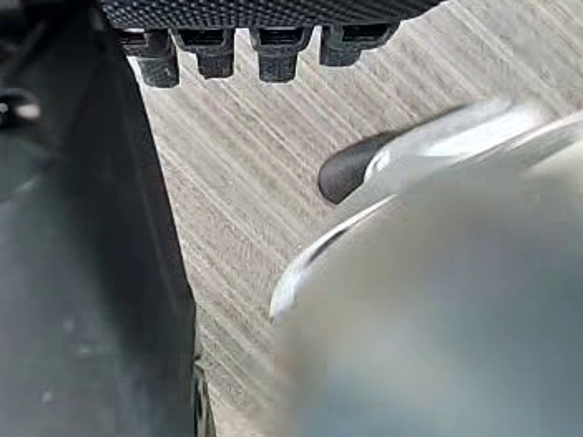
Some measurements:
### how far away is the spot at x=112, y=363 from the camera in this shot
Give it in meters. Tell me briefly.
Somewhere near 0.061 meters.

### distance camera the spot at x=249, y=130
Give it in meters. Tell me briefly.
Somewhere near 0.594 meters.

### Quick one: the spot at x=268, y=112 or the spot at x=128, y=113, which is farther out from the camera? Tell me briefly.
Probably the spot at x=268, y=112.

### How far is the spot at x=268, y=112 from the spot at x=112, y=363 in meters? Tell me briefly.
Roughly 0.546 meters.

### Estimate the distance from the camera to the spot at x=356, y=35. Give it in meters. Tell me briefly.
Its depth is about 0.113 meters.

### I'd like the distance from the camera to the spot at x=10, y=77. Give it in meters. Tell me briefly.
The spot at x=10, y=77 sits about 0.044 meters away.

